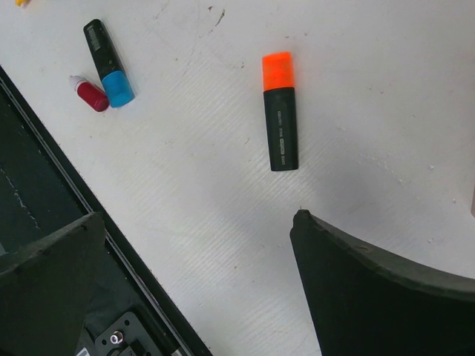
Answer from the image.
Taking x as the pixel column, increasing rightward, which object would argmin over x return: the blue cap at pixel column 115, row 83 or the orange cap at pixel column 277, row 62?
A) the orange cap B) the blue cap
B) the blue cap
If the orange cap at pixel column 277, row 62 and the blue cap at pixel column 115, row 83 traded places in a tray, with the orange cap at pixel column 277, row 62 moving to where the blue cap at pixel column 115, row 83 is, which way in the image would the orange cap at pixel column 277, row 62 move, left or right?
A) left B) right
A) left
